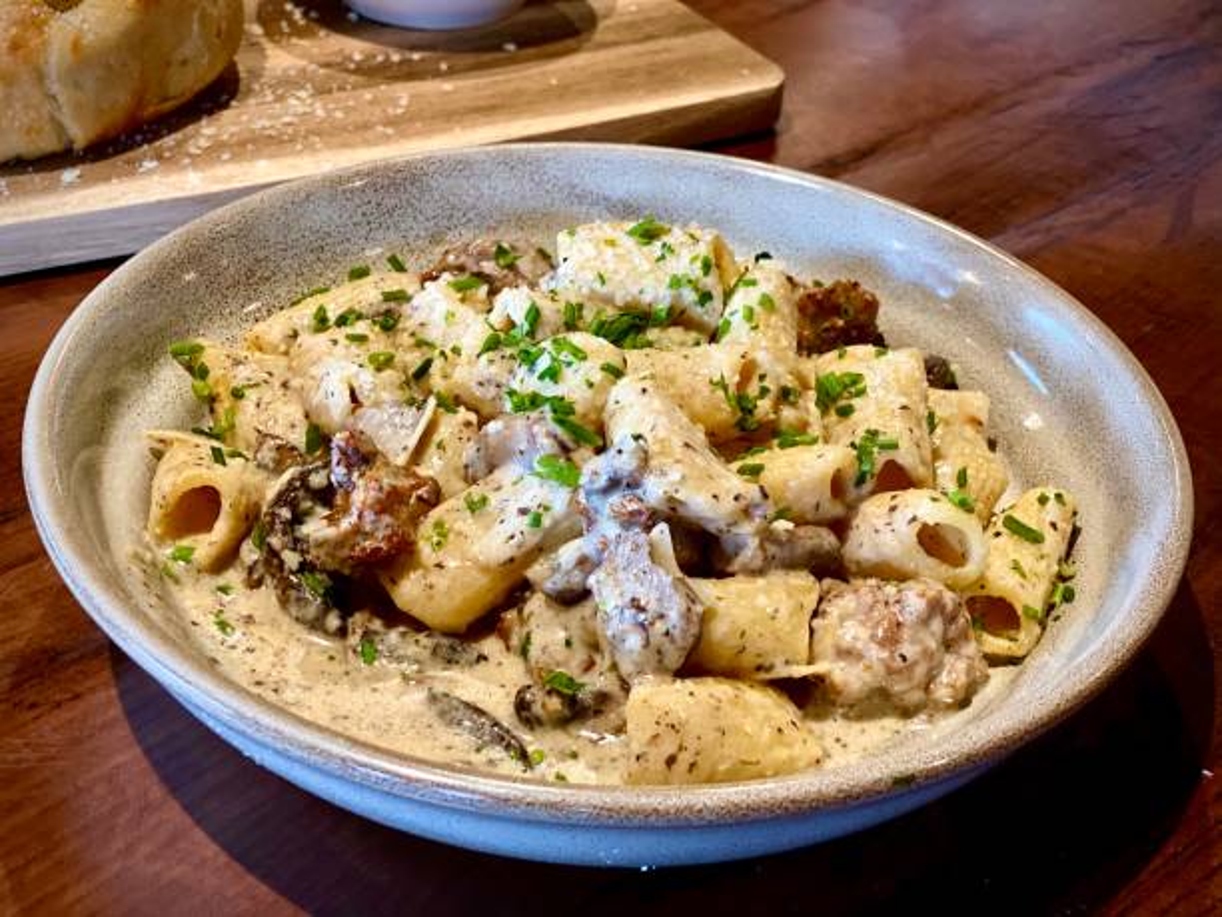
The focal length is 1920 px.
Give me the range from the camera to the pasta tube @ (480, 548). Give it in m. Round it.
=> Approximately 0.38 m
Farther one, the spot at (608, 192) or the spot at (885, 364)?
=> The spot at (608, 192)
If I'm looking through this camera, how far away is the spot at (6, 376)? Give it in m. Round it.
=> Approximately 0.46 m
